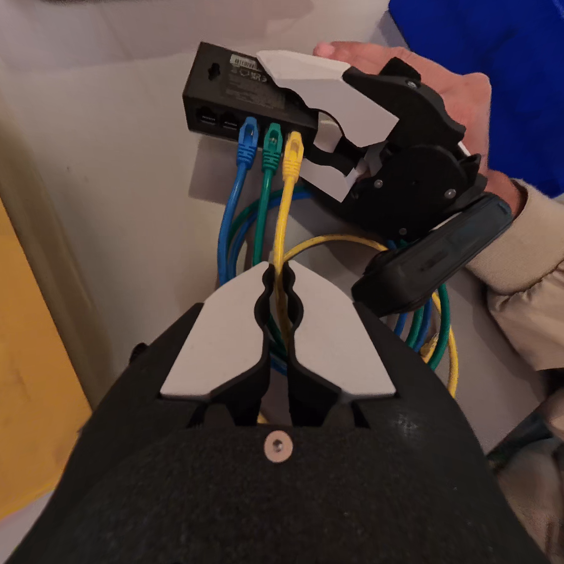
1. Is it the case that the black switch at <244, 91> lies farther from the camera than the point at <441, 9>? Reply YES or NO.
NO
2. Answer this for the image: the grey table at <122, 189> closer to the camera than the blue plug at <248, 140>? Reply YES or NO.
NO
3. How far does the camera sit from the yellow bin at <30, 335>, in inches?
5.3
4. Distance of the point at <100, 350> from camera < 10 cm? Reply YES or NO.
NO
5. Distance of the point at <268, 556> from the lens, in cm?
3.7
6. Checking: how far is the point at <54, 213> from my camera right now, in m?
0.176
